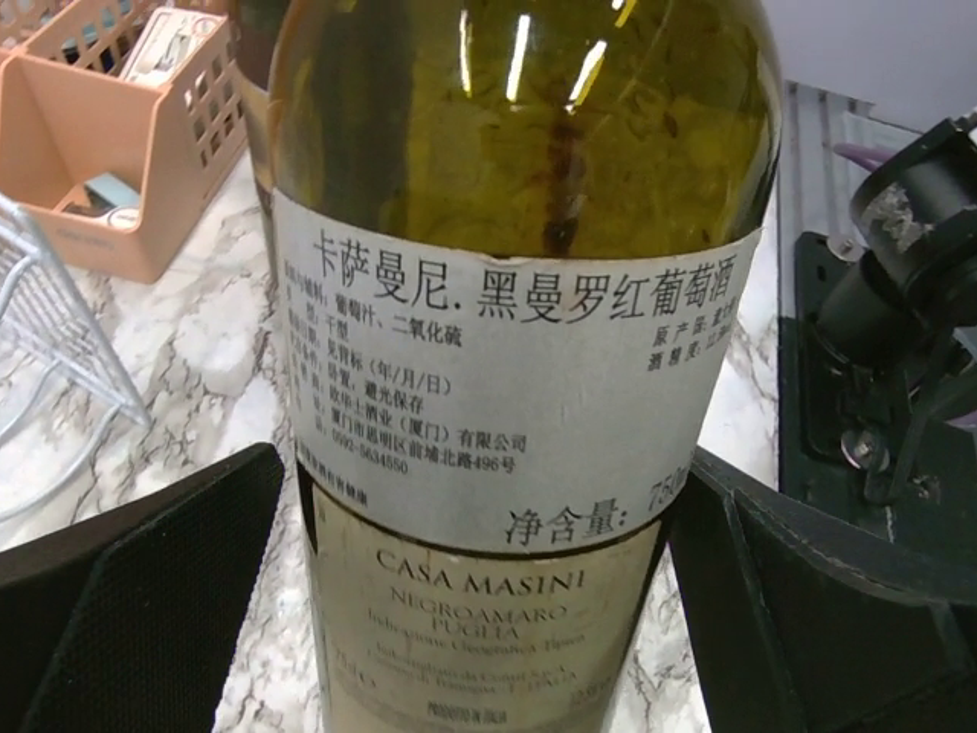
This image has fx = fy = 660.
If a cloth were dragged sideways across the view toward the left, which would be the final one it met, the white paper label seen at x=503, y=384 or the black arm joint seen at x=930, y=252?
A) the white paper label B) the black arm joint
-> A
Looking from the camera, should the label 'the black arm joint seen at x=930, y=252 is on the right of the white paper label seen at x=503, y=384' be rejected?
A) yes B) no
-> B
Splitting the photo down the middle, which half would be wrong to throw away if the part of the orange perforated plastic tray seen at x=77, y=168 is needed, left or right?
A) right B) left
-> B
